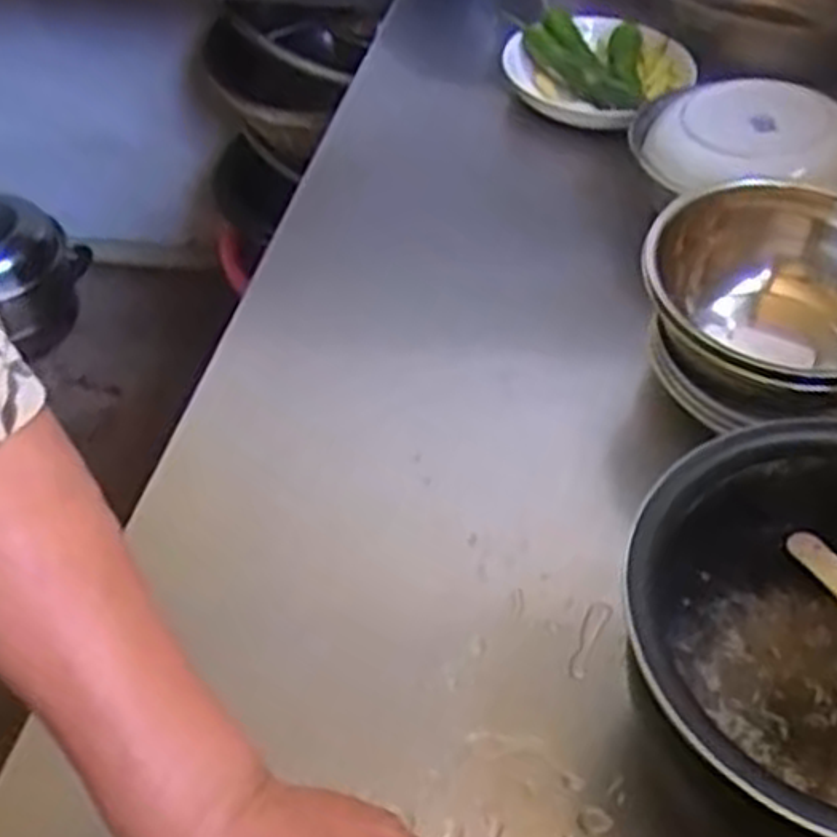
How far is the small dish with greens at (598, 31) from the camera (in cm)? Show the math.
Edge pixels: (501, 72), (697, 72)
True span ≈ 18.4 cm
Apparent span = 697 − 501 = 196 px
Focal length ≈ 1120 px
Depth = focal length × true span / apparent span = 1120 × 18.4 / 196 = 105.1 cm
